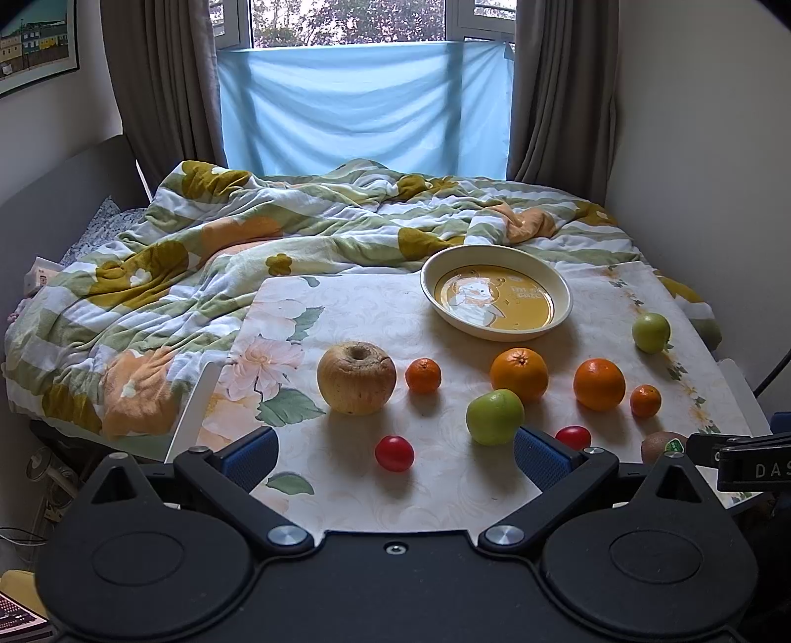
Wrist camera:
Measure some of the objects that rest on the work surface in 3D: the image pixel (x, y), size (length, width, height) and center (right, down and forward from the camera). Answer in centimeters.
- red cherry tomato: [393, 453], [3.1, 2.4, 2.5], [-0.1, 11.3, 29.3] cm
- green apple: [494, 418], [4.9, 3.5, 4.6], [8.6, 8.9, 30.5] cm
- large yellowish apple: [355, 378], [6.5, 5.6, 6.1], [-3.3, 5.8, 33.1] cm
- orange fruit: [599, 385], [5.1, 4.3, 4.3], [20.6, 6.7, 33.1] cm
- orange fruit: [423, 376], [3.3, 2.2, 2.9], [2.7, 5.7, 35.7] cm

